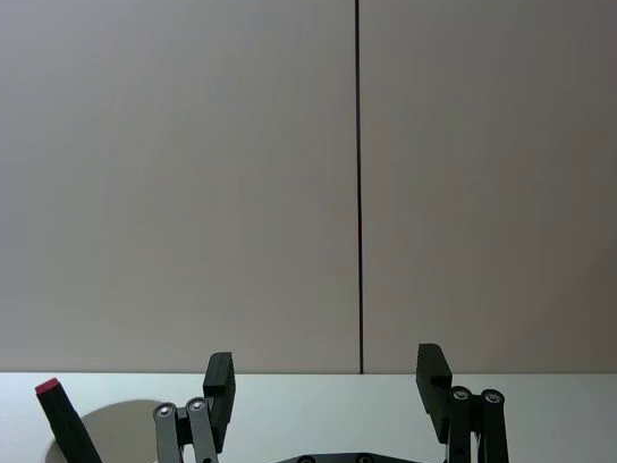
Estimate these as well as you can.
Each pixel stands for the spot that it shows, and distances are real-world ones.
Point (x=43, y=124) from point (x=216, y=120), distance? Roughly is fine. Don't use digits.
two hundred four millimetres
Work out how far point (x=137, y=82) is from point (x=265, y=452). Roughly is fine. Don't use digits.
four hundred sixteen millimetres
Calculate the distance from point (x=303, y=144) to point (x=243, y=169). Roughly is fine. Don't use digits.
seventy-four millimetres
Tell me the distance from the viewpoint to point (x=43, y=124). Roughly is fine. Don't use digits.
five hundred sixteen millimetres
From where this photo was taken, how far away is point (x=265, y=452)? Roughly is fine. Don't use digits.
four hundred forty-six millimetres
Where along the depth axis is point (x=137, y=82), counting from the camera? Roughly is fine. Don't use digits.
four hundred ninety-five millimetres
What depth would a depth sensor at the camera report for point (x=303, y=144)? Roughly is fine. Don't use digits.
four hundred ninety-seven millimetres
